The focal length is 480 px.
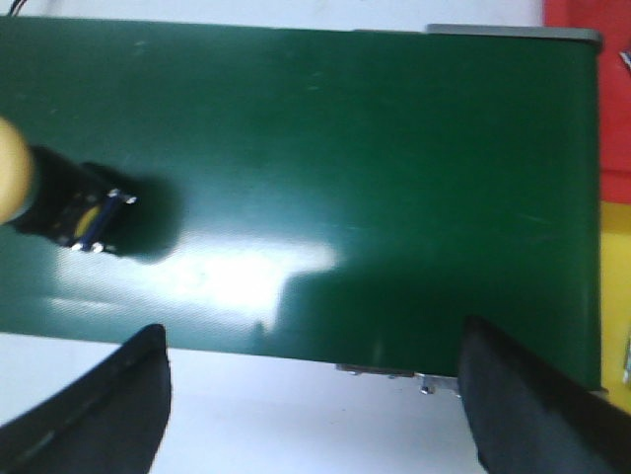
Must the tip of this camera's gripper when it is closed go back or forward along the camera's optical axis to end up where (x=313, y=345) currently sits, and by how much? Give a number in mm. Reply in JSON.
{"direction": "forward", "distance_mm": 89}

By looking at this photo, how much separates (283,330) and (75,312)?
3.53 inches

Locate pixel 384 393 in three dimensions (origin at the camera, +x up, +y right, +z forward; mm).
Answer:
(-92, 40, 269)

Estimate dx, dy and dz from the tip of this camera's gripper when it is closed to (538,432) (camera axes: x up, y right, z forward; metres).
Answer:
(-0.002, 0.034, -0.037)

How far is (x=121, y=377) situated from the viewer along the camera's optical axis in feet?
0.288

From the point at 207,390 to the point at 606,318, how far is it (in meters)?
0.224

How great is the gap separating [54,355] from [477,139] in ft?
0.827

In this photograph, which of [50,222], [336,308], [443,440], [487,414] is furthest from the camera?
[443,440]

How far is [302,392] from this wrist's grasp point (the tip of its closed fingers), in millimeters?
166

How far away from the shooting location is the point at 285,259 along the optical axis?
8.29 inches

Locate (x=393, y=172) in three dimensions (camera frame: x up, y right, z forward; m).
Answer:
(0.023, 0.036, 0.214)

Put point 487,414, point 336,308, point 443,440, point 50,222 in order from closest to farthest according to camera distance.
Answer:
point 487,414 → point 50,222 → point 336,308 → point 443,440

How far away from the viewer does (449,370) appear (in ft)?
0.663

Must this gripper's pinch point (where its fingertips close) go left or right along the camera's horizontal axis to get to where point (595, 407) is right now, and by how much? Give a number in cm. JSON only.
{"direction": "right", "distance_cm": 4.1}

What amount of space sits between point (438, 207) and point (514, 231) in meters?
0.033

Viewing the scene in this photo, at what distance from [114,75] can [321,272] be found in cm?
12.9

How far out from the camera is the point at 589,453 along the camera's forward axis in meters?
0.065

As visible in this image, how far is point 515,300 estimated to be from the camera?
20.6cm

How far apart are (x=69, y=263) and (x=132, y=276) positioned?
0.028 metres

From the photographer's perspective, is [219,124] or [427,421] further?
[427,421]

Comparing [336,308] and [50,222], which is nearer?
[50,222]

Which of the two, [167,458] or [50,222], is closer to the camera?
[50,222]

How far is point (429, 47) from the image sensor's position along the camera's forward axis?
0.719 feet

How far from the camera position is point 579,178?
8.35 inches

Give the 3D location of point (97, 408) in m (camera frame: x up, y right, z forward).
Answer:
(-0.029, -0.034, 0.078)

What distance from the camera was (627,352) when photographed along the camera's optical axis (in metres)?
0.263

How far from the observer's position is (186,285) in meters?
0.210
